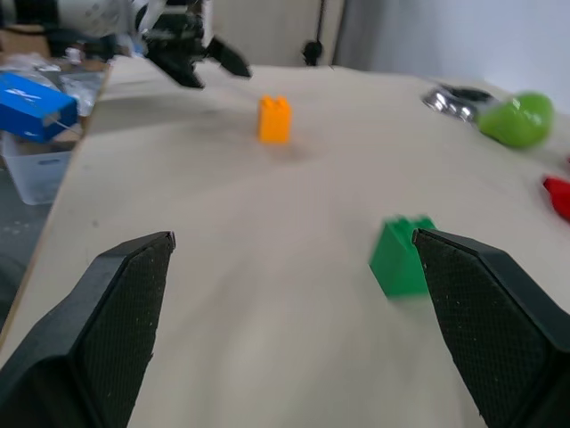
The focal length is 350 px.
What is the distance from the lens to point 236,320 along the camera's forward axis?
19.3 centimetres

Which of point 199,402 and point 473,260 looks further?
point 199,402

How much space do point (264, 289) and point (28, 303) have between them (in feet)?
0.423

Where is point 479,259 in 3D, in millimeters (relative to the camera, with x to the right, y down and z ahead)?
(42, 10, 75)

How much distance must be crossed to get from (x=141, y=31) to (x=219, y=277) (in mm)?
282

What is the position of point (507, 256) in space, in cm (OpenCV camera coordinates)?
(4.8, 0.9, 7.5)

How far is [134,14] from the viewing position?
0.365 m

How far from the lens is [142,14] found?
1.158 ft

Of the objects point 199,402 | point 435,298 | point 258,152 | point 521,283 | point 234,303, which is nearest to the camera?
point 521,283

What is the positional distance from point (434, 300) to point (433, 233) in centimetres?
1.8

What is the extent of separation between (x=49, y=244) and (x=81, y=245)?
0.019m

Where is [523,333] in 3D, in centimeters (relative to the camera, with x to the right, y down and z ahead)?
(4.2, 2.1, 6.1)

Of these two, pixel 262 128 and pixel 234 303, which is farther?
pixel 262 128

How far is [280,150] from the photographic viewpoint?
363 mm

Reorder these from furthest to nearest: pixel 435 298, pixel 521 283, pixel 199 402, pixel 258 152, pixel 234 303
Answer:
pixel 258 152
pixel 234 303
pixel 199 402
pixel 435 298
pixel 521 283

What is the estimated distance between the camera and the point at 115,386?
6.5 cm

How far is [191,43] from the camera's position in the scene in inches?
14.27

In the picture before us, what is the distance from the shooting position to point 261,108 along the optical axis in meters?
0.358

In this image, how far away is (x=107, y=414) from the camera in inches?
2.46

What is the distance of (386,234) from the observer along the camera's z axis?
215mm

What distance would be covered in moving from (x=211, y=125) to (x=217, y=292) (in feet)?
0.776

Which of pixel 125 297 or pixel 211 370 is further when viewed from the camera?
pixel 211 370

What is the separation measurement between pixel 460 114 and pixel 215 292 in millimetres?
495
